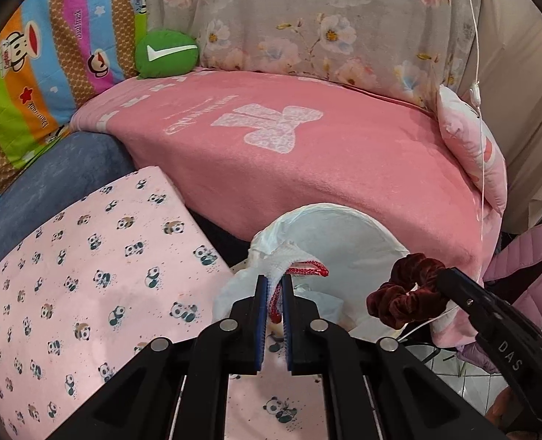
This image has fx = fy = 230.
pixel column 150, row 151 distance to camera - 0.523m
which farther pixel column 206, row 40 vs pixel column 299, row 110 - pixel column 206, row 40
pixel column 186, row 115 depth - 0.521m
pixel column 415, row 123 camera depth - 0.608m
